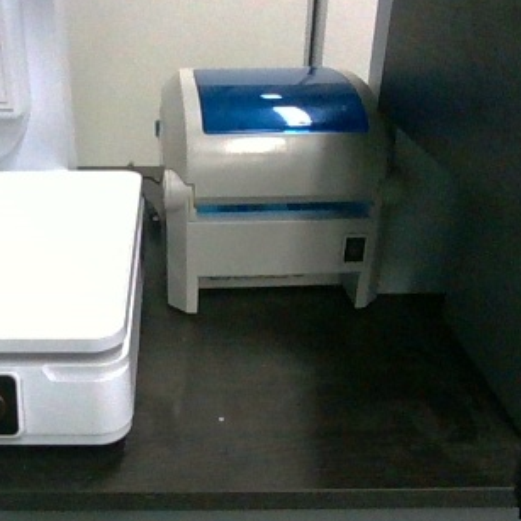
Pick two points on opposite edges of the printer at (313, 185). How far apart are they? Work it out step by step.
True size ≈ 17.6 cm
Endpoints: (162, 192), (400, 182)
Size in pixels = √((400 − 162)² + (192 − 182)²) = 238 px
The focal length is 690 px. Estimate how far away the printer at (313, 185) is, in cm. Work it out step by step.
Distance from the camera = focal length × true size / size in pixels = 690 × 17.6 / 238 = 51.0 cm
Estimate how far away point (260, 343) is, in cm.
52.6
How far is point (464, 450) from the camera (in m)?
0.422
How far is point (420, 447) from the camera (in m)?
0.425
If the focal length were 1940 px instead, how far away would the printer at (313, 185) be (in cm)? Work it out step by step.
Distance from the camera = focal length × true size / size in pixels = 1940 × 17.6 / 238 = 143.5 cm
